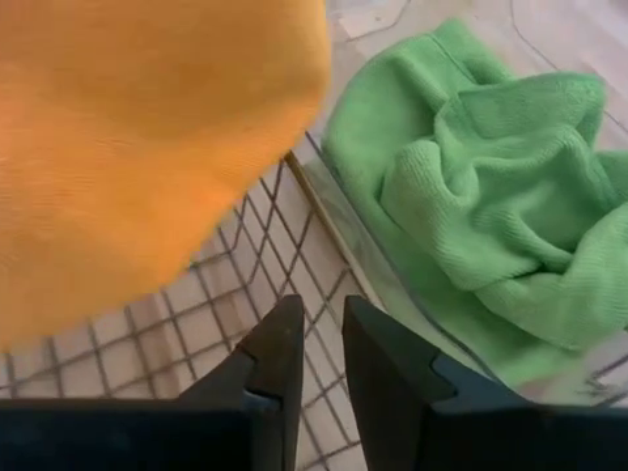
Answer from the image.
[request] Tell me the distance between the point at (364, 170) and the point at (454, 381). Use meters.
[reply] That's roughly 0.204 m.
[request] please estimate depth for the point at (238, 246)
Use meters.
[reply] It's about 0.297 m away.
[request] Depth estimate for the point at (450, 121), please. Use meters.
[reply] Looks like 0.261 m.
[request] How far is the point at (397, 168) from where the picture was taken (meters)?
[reply] Looks like 0.227 m.
